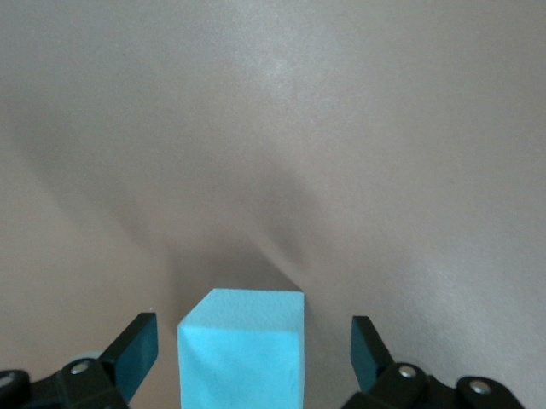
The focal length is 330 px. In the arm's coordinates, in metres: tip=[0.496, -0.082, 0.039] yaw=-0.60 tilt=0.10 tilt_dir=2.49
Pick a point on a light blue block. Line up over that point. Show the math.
Light blue block: at (241, 336)
Where the gripper would land: (254, 333)
Offset right in the image: about -0.004 m
Offset up in the image: about 0.004 m
Image right, in the arm's axes = (cos(yaw), sin(yaw)) = (cos(-0.60), sin(-0.60)) = (0.825, -0.565)
Image up, in the arm's axes = (-sin(yaw), cos(yaw)) = (0.565, 0.825)
Move = offset right * image right + offset up * image up = -0.004 * (0.825, -0.565) + 0.004 * (0.565, 0.825) = (-0.001, 0.006) m
Target = tip + move = (0.496, -0.082) + (-0.001, 0.006) = (0.495, -0.076) m
Length of the move = sqrt((-0.001)^2 + 0.006^2) = 0.006 m
Lined up before moving (within 0.02 m)? 0.006 < 0.02, so yes
